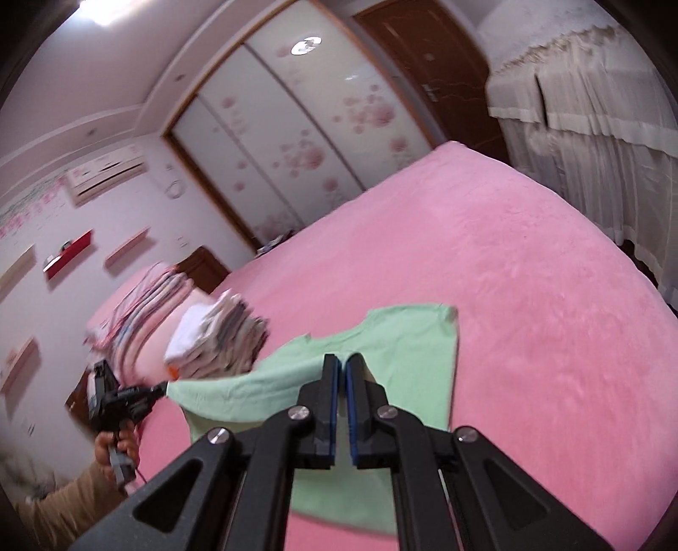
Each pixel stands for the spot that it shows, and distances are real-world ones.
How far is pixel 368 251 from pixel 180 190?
2.384 m

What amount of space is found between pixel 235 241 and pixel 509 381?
277.3 centimetres

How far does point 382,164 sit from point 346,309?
1.811m

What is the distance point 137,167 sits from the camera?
1.659 m

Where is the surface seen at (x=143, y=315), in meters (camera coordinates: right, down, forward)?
(-0.944, 0.107, 0.982)

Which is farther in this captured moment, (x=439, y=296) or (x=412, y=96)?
(x=412, y=96)

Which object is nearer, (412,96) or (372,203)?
(372,203)

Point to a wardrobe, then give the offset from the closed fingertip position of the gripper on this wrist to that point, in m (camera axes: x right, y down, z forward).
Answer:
(297, 140), offset (-0.377, -1.356, 1.825)

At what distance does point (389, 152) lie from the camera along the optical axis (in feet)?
6.132

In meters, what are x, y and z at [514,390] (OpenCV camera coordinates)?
(0.172, 0.097, 0.202)

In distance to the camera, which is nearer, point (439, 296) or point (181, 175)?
point (439, 296)

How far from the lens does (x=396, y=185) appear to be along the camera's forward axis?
1106 millimetres

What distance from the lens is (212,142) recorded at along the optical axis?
2.067 m

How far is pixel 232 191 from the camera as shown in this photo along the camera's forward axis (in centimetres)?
240.5

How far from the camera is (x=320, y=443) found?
0.065m

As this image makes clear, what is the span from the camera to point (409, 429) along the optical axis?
66 mm

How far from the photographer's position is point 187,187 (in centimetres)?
219.5

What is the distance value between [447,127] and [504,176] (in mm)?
2169
